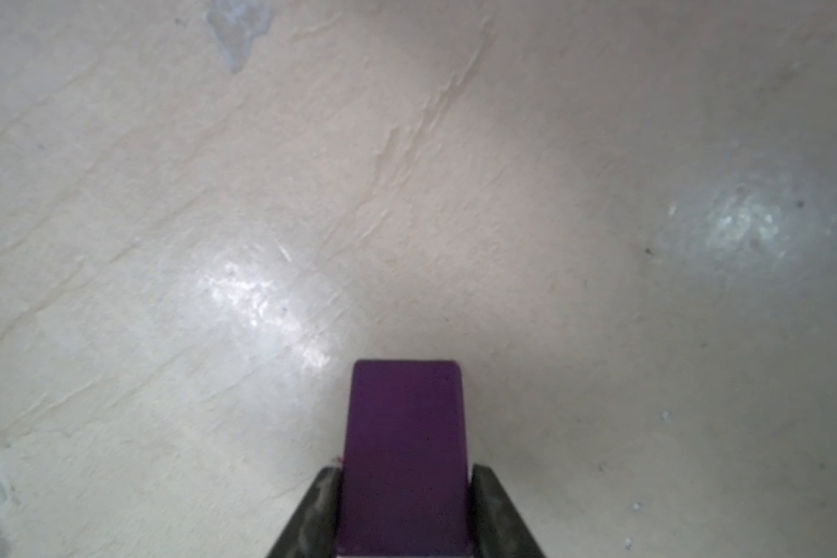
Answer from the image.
Question: narrower than 65 mm, the purple block? True or false?
Answer: True.

Question: In this picture, how far from the camera is the purple block in mm? Answer in a sentence.
Answer: The camera is 87 mm from the purple block.

